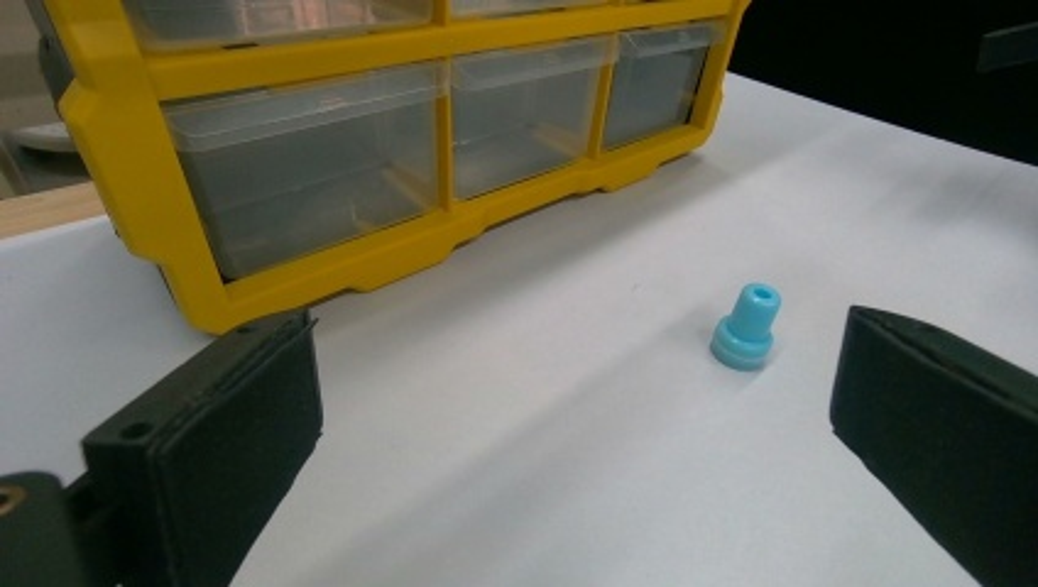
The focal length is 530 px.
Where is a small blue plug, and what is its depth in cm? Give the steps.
Position in the image: (745, 328)
Edges: (733, 368), (761, 284)
Apparent size = sqrt((761 - 733)^2 + (368 - 284)^2) = 89 px
Physical size: about 4.1 cm
Depth = focal length * physical size / apparent size = 530 * 4.1 / 89 = 24.4 cm
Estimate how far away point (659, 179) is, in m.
0.40
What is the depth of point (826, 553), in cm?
18.4
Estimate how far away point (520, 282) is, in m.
0.29
